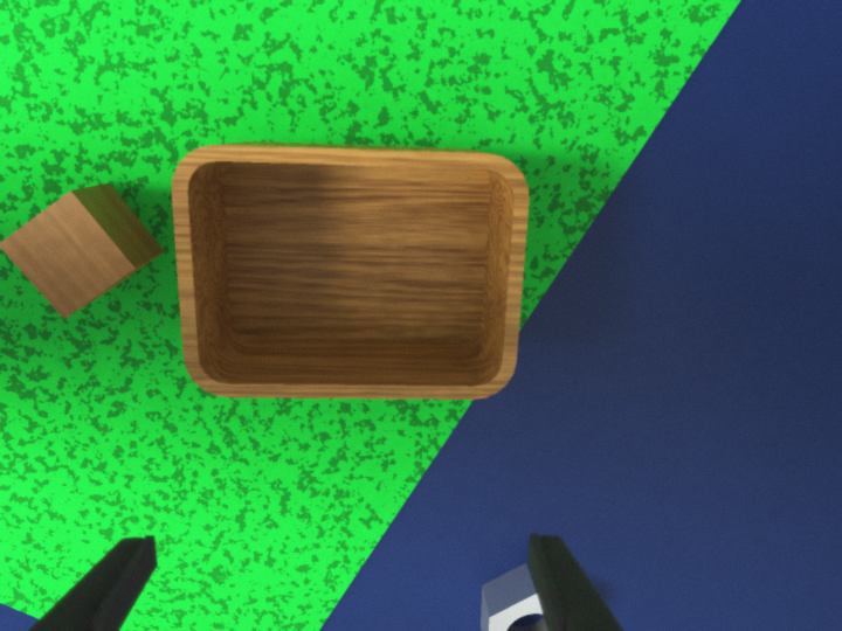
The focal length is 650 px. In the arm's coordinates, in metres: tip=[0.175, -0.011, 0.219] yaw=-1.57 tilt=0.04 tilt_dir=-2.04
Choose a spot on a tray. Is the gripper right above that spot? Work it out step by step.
Tray: at (349, 270)
Spot straight below the gripper: (364, 319)
Gap right in the image: about -0.006 m
Gap up in the image: about 0.019 m
Image right, in the arm's axes = (cos(yaw), sin(yaw)) = (cos(-1.57), sin(-1.57)) = (0.001, -1.000)
Image up, in the arm's axes = (-sin(yaw), cos(yaw)) = (1.000, 0.001)
Move = gap right * image right + gap up * image up = -0.006 * (0.001, -1.000) + 0.019 * (1.000, 0.001) = (0.019, 0.006) m
Target = tip + move = (0.175, -0.011) + (0.019, 0.006) = (0.194, -0.005) m
Distance to move = sqrt(0.019^2 + 0.006^2) = 0.01992 m
Lined up (within 0.02 m)? 0.01992 < 0.02, so yes
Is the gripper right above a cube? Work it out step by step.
Cube: at (81, 247)
Spot straight below the gripper: (364, 319)
Gap right in the image: about -0.091 m
Gap up in the image: about 0.032 m
Image right, in the arm's axes = (cos(yaw), sin(yaw)) = (cos(-1.57), sin(-1.57)) = (0.001, -1.000)
Image up, in the arm's axes = (-sin(yaw), cos(yaw)) = (1.000, 0.001)
Move = gap right * image right + gap up * image up = -0.091 * (0.001, -1.000) + 0.032 * (1.000, 0.001) = (0.032, 0.091) m
Target = tip + move = (0.175, -0.011) + (0.032, 0.091) = (0.207, 0.080) m
Distance to move = sqrt(0.032^2 + 0.091^2) = 0.096 m
Lined up (within 0.02 m)? 0.096 >= 0.02, so no
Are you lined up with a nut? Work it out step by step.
Nut: at (510, 602)
Spot straight below the gripper: (364, 319)
Gap right in the image: about 0.060 m
Gap up in the image: about -0.121 m
Image right, in the arm's axes = (cos(yaw), sin(yaw)) = (cos(-1.57), sin(-1.57)) = (0.001, -1.000)
Image up, in the arm's axes = (-sin(yaw), cos(yaw)) = (1.000, 0.001)
Move = gap right * image right + gap up * image up = 0.060 * (0.001, -1.000) + (-0.121) * (1.000, 0.001) = (-0.121, -0.060) m
Target = tip + move = (0.175, -0.011) + (-0.121, -0.060) = (0.054, -0.071) m
Distance to move = sqrt((-0.121)^2 + (-0.060)^2) = 0.135 m
Lined up (within 0.02 m)? 0.135 >= 0.02, so no
